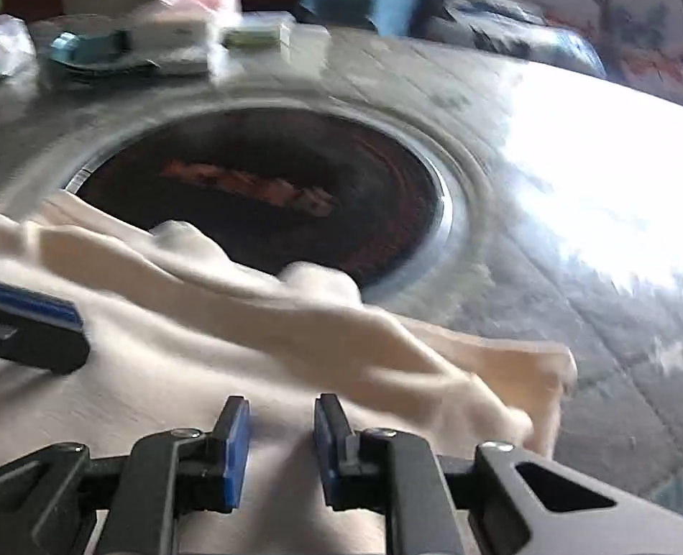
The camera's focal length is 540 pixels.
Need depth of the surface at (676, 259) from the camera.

around 27.6 centimeters

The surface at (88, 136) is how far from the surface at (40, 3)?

around 271.8 centimeters

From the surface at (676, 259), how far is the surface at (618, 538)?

around 27.6 centimeters

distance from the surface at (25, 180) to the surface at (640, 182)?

around 44.1 centimeters

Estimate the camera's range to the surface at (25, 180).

around 31.9 centimeters

